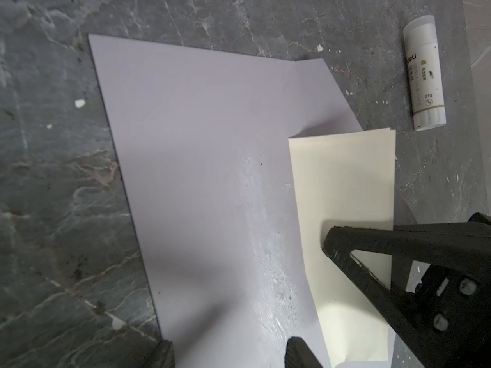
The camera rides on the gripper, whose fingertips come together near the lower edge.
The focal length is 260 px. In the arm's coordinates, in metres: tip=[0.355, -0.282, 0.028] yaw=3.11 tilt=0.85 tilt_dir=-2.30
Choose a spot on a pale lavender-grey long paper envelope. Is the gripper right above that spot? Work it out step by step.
Pale lavender-grey long paper envelope: at (205, 112)
Where the gripper would land: (227, 359)
Gap right in the image ~ -0.004 m
Gap up in the image ~ 0.092 m
Image right, in the arm's axes = (cos(yaw), sin(yaw)) = (cos(3.11), sin(3.11)) = (-1.000, 0.032)
Image up, in the arm's axes = (-sin(yaw), cos(yaw)) = (-0.032, -1.000)
Move = gap right * image right + gap up * image up = -0.004 * (-1.000, 0.032) + 0.092 * (-0.032, -1.000) = (0.001, -0.092) m
Goal = tip + move = (0.355, -0.282) + (0.001, -0.092) = (0.356, -0.374) m
Distance to move = sqrt(0.001**2 + (-0.092)**2) = 0.092 m
Lined up (within 0.02 m)? 0.092 >= 0.02, so no
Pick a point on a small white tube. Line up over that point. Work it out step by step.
Small white tube: at (421, 42)
Where the gripper would land: (227, 359)
Gap right in the image ~ 0.223 m
Gap up in the image ~ 0.219 m
Image right, in the arm's axes = (cos(yaw), sin(yaw)) = (cos(3.11), sin(3.11)) = (-1.000, 0.032)
Image up, in the arm's axes = (-sin(yaw), cos(yaw)) = (-0.032, -1.000)
Move = gap right * image right + gap up * image up = 0.223 * (-1.000, 0.032) + 0.219 * (-0.032, -1.000) = (-0.230, -0.212) m
Goal = tip + move = (0.355, -0.282) + (-0.230, -0.212) = (0.125, -0.494) m
Distance to move = sqrt((-0.230)**2 + (-0.212)**2) = 0.313 m
Already lined up (within 0.02 m)? 0.313 >= 0.02, so no
